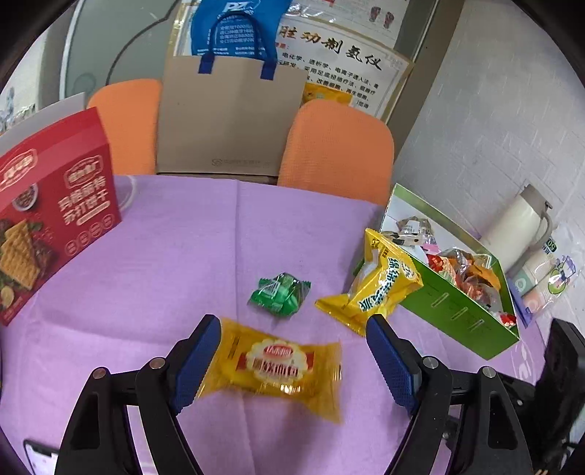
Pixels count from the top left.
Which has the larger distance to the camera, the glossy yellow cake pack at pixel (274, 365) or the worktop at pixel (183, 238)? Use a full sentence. Looking at the glossy yellow cake pack at pixel (274, 365) and the worktop at pixel (183, 238), the one further back is the worktop.
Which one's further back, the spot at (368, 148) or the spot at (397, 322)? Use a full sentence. Of the spot at (368, 148) and the spot at (397, 322), the more distant from the viewpoint is the spot at (368, 148).
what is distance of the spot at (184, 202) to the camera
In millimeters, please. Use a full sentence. The depth at the spot at (184, 202) is 281 mm.
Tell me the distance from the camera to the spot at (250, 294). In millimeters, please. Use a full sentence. In camera coordinates, the spot at (250, 294) has a depth of 217 mm.
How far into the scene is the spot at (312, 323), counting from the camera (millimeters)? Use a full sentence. Along the camera's viewing axis, the spot at (312, 323) is 213 mm out.
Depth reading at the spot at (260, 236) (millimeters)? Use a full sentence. From where the picture was taken, the spot at (260, 236) is about 277 mm away.
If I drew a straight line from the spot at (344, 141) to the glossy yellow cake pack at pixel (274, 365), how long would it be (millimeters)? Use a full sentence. A string stretched from the spot at (344, 141) to the glossy yellow cake pack at pixel (274, 365) would measure 618 mm.
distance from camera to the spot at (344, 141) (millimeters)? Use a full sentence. From the lens, the spot at (344, 141) is about 576 mm away.
